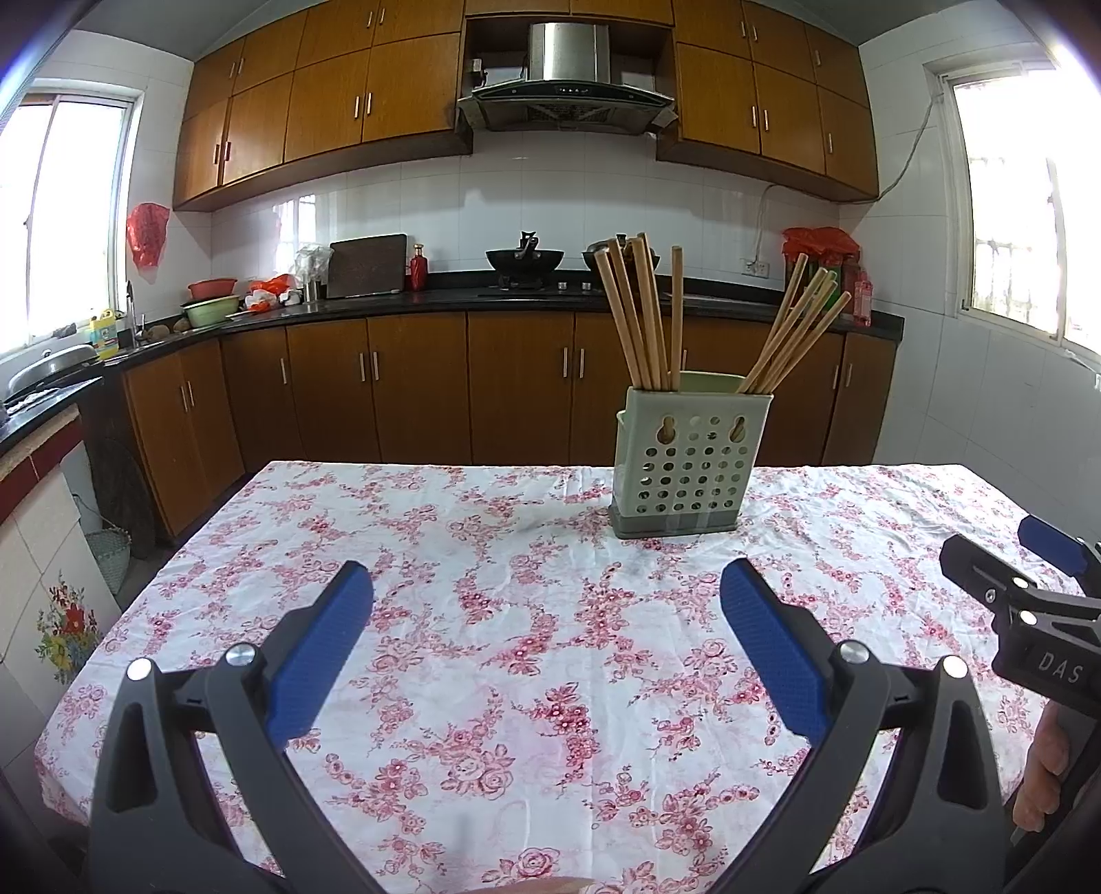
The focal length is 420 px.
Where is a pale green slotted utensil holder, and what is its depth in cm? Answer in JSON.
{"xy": [682, 473], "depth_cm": 34.9}
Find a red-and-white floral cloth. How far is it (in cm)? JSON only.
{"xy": [548, 696], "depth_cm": 21.8}
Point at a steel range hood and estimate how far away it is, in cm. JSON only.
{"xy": [568, 91], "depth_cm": 114.2}
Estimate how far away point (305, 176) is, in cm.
149.2
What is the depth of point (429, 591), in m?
0.30
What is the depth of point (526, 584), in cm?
31.2
